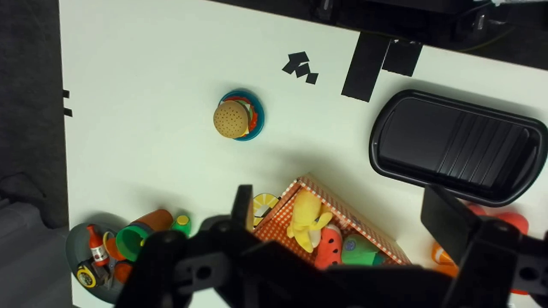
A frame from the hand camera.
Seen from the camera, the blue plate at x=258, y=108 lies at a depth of 24 inches.
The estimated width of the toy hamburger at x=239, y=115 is 4 inches.
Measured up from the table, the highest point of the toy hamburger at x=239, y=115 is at 2 inches.
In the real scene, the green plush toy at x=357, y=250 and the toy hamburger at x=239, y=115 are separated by 13 inches, point to point.
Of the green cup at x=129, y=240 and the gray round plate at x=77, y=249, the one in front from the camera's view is the green cup.
